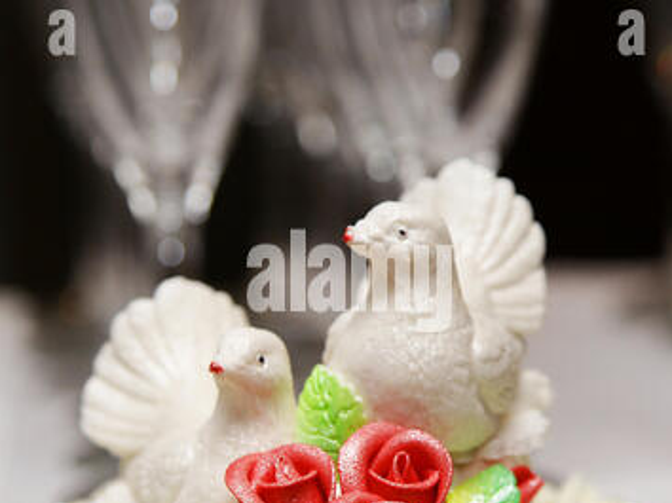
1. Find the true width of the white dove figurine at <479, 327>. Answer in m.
approx. 0.045m
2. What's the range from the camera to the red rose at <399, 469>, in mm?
approx. 392mm
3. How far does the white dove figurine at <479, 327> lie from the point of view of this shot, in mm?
approx. 416mm
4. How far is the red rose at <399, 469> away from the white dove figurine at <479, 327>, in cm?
approx. 4.1cm
